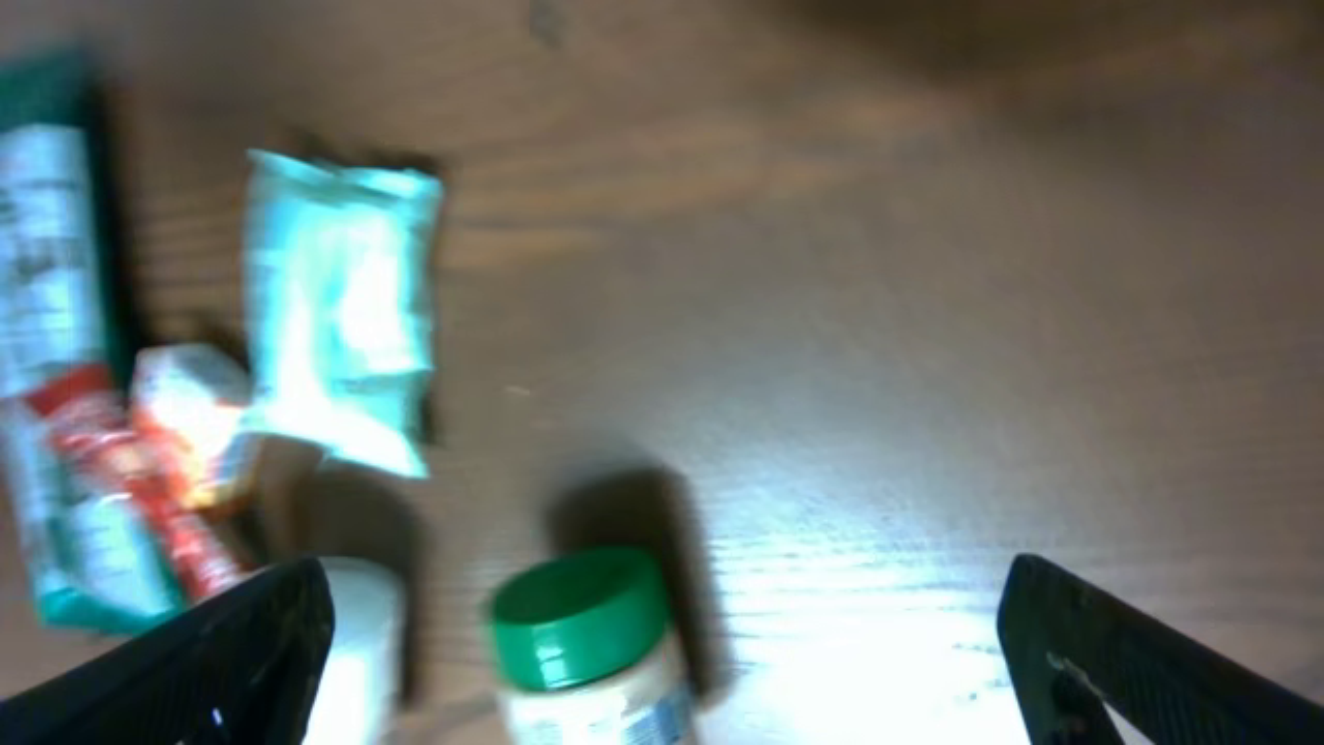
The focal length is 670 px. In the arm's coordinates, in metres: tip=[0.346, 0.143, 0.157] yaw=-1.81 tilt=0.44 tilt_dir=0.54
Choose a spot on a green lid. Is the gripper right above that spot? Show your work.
Green lid: pixel (576, 623)
Spot straight below the gripper: (797, 412)
Error right in the picture ≈ -0.063 m
Error up in the picture ≈ -0.065 m
Picture right, in the arm's axes = (cos(yaw), sin(yaw)) = (cos(-1.81), sin(-1.81)) = (-0.237, -0.972)
Picture up, in the arm's axes = (-sin(yaw), cos(yaw)) = (0.972, -0.237)
Move = error right * picture right + error up * picture up = -0.063 * (-0.237, -0.972) + (-0.065) * (0.972, -0.237) = (-0.048, 0.077) m
New position = tip + move = (0.346, 0.143) + (-0.048, 0.077) = (0.298, 0.220) m
Length of the move = sqrt((-0.048)^2 + 0.077^2) = 0.091 m
Lined up (within 0.02 m)? 0.091 >= 0.02, so no
